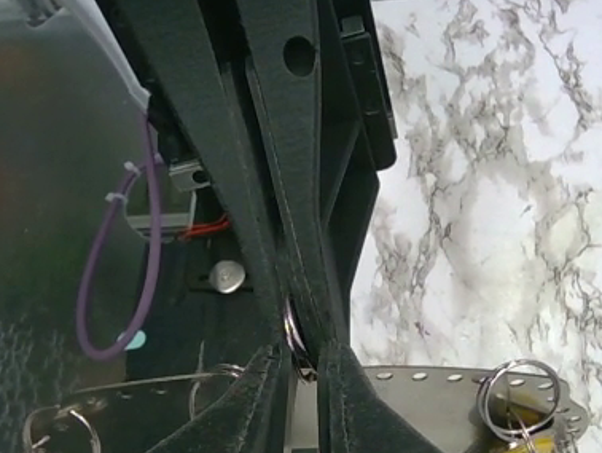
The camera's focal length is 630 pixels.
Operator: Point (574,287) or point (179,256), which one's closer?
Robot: point (574,287)
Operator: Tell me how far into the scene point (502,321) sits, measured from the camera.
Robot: about 459 millimetres
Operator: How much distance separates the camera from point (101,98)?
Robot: about 656 millimetres
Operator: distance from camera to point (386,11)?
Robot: about 651 millimetres
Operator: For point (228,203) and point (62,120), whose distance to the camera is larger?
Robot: point (62,120)
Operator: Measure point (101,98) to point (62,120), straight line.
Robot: about 44 millimetres
